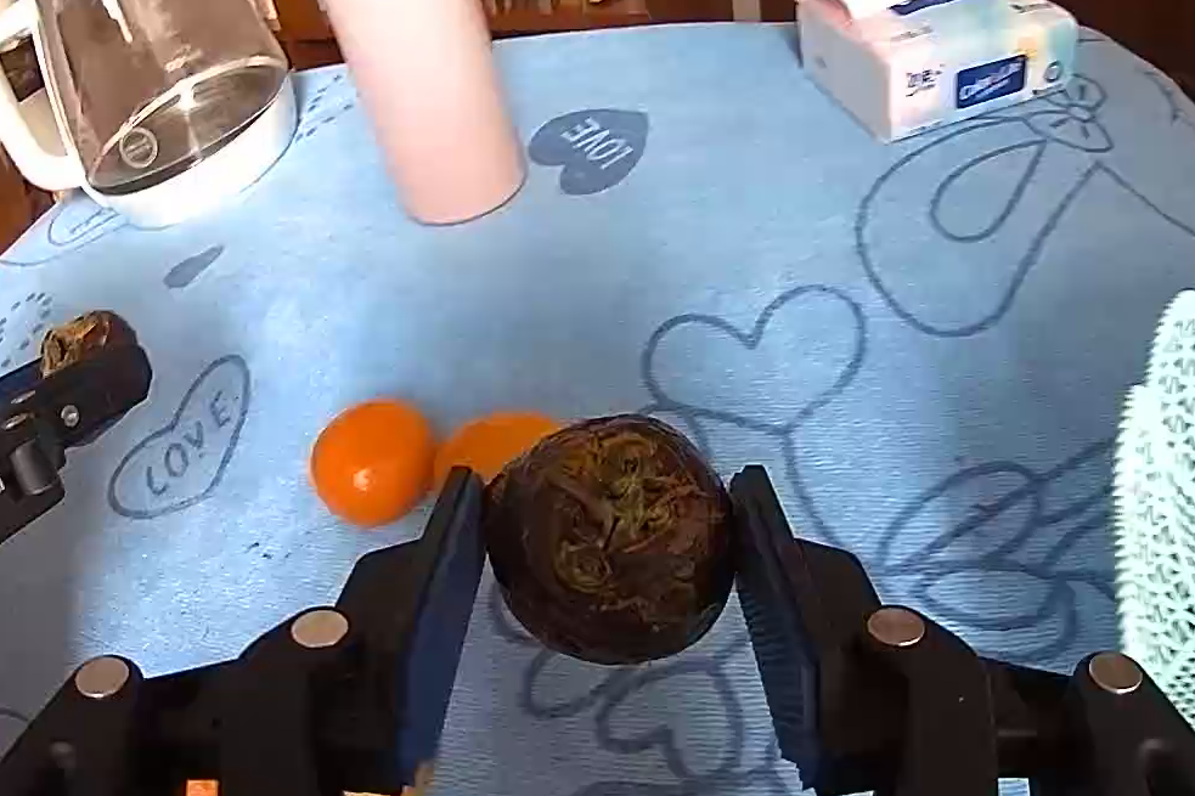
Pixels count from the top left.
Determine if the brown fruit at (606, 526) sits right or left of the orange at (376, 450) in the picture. right
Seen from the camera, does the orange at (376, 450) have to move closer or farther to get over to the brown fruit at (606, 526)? closer
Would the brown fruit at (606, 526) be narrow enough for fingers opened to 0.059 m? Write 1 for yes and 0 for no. 1
